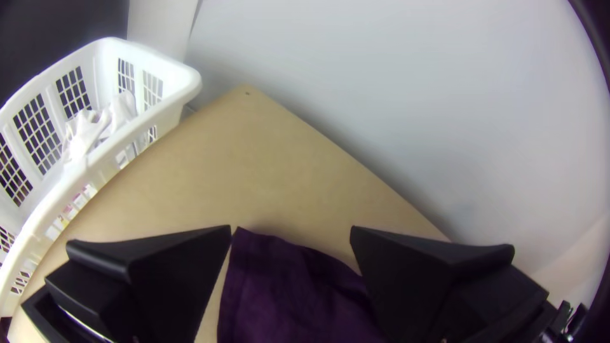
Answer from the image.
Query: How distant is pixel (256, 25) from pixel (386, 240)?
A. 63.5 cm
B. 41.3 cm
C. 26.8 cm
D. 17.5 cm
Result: A
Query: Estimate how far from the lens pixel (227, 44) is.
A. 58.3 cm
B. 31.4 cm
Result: A
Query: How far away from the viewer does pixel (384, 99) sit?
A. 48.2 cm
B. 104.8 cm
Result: A
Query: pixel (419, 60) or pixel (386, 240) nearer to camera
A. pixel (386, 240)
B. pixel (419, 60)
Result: A
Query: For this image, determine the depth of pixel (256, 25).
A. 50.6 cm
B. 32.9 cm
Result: A
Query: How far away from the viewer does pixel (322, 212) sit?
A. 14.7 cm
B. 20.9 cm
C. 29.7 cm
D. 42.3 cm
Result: C
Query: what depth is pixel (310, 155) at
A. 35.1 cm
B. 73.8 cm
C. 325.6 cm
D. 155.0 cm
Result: A
